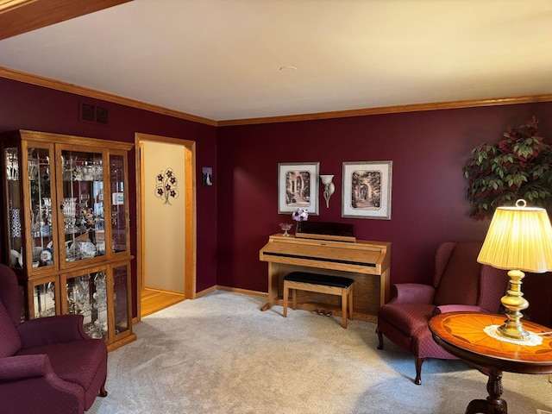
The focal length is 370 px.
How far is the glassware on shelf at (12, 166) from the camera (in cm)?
280.1
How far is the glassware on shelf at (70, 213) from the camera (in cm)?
308.2
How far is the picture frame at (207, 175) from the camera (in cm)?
495.7
